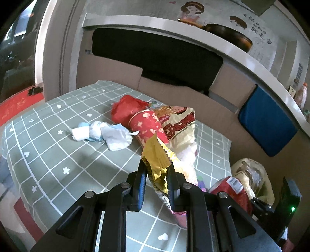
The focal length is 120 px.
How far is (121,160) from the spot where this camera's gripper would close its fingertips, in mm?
109

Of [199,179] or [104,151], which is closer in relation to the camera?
[104,151]

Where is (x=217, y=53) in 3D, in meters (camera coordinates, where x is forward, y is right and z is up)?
(0.335, 0.232, 0.291)

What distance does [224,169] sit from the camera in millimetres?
294

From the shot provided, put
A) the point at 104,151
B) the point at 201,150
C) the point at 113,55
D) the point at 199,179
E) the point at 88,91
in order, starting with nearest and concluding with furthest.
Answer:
1. the point at 104,151
2. the point at 199,179
3. the point at 201,150
4. the point at 88,91
5. the point at 113,55

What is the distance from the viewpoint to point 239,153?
47.0 cm

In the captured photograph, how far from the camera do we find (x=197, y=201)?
0.186 feet

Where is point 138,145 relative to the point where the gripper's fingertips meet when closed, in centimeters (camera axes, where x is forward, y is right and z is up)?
(13.1, -3.8, 0.2)

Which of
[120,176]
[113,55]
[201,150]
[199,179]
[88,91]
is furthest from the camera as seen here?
[113,55]

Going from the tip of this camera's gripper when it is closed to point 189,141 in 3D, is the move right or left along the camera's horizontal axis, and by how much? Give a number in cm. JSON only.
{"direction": "right", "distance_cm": 7.5}

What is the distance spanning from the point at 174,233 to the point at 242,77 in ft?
1.673

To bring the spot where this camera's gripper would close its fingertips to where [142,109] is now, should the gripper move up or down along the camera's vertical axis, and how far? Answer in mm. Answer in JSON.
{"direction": "up", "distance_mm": 87}

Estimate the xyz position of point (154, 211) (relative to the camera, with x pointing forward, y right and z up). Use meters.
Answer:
(0.158, -0.001, -0.128)

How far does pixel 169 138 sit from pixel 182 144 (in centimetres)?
3.7

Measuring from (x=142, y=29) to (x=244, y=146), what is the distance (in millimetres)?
713

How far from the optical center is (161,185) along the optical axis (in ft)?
0.323

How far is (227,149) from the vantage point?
0.400 meters

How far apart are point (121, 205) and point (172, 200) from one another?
32mm

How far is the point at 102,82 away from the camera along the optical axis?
18.56 inches

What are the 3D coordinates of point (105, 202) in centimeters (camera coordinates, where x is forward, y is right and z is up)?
(6.2, -3.2, -4.6)

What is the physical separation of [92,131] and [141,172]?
15.8cm

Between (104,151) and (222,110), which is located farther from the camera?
(222,110)

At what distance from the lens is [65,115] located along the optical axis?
0.800 ft

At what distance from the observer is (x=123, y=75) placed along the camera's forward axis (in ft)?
1.675

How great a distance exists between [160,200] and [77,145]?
0.186 metres

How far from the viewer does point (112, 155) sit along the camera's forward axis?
0.708 feet

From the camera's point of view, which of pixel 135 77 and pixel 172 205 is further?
pixel 135 77
